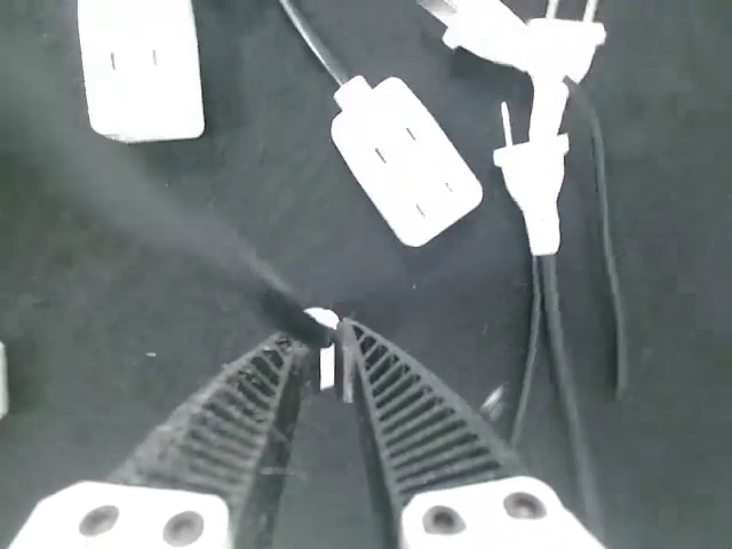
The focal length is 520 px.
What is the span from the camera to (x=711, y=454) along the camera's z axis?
0.704 feet

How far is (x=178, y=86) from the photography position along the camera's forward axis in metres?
0.15

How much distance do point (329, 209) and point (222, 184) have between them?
37 millimetres

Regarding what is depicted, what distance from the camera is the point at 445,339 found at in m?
0.19

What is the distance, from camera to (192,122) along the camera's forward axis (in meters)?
0.15

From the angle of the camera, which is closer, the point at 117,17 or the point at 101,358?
the point at 117,17

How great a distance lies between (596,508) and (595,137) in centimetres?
14.7

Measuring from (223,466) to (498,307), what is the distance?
13.0cm

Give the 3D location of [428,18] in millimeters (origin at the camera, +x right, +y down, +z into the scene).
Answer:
(22, -83, 173)

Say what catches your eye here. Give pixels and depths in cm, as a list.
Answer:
- socket (407, 159): 16.1 cm
- two-prong plug (538, 189): 17.5 cm

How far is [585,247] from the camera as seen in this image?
0.19 metres

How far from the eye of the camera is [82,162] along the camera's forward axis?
168mm

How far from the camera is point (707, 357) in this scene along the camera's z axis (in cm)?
20.7

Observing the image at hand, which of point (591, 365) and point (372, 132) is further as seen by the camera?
point (591, 365)

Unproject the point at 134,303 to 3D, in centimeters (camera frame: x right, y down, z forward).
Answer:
(-7.7, 1.2, 17.7)

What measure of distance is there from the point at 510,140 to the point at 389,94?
48 mm

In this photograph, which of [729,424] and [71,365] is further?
[729,424]

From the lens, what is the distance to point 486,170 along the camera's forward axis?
0.18m
